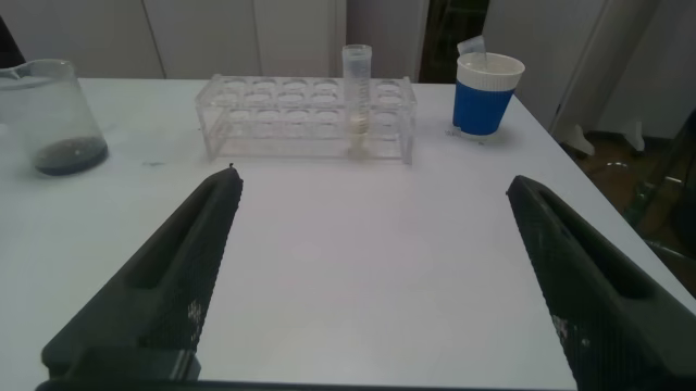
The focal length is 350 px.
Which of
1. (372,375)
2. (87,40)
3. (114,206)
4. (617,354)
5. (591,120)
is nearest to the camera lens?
(617,354)

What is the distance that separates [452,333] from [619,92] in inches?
79.52

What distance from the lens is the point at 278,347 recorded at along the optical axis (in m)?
0.24

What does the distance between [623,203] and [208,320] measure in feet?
5.58

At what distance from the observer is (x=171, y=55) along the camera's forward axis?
53.36 inches

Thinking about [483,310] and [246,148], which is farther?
[246,148]

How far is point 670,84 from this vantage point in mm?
1628

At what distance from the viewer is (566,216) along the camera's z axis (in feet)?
0.32

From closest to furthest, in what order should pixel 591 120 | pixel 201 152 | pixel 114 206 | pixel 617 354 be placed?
pixel 617 354 < pixel 114 206 < pixel 201 152 < pixel 591 120

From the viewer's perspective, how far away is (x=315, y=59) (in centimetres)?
111.6

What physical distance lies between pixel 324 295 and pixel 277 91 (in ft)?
0.84

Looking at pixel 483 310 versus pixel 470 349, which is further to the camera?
pixel 483 310

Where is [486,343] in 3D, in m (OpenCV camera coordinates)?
(0.099, 0.101, 0.245)

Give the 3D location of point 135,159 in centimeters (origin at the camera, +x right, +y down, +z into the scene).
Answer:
(-25.0, -4.8, 41.7)

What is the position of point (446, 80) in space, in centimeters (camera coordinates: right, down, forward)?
(69.7, -82.0, 243.0)

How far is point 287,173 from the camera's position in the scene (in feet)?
1.30

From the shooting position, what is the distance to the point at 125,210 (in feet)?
1.14

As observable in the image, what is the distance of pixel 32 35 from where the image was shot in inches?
43.88

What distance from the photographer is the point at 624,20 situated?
54.75 inches

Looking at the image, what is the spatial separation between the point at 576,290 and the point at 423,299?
19.6cm

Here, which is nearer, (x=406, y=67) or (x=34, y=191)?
(x=34, y=191)

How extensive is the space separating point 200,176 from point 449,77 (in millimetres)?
2414

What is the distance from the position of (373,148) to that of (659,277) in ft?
0.96
